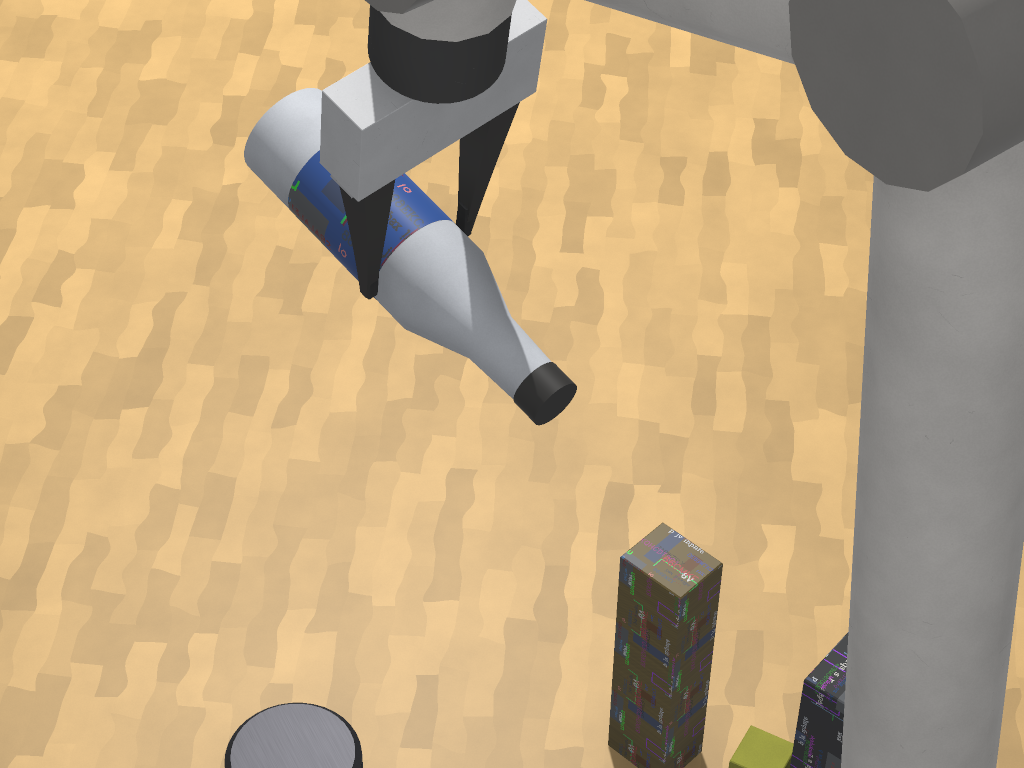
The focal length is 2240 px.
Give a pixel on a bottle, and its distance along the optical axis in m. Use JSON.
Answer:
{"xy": [413, 260], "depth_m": 1.196}

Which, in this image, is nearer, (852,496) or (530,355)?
(530,355)

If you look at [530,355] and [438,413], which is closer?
[530,355]

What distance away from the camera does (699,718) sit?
1.400 m

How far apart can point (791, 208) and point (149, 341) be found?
1.729 ft

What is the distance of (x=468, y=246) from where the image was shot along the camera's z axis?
47.49 inches

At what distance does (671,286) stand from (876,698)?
803 millimetres

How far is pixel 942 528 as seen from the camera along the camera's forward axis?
896 mm

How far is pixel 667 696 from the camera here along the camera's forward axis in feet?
4.432

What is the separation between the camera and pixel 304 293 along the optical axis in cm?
174.0

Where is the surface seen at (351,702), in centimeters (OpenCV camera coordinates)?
(-10.4, 20.7, 145.8)

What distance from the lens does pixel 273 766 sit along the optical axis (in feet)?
4.524

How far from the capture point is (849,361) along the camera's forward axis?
1.692 m

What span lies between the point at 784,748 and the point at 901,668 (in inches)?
17.87

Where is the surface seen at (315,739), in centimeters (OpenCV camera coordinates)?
(-12.2, 22.1, 139.4)

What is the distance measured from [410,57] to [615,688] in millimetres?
502

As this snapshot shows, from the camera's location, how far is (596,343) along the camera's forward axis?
1.703 metres

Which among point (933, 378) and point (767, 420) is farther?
point (767, 420)
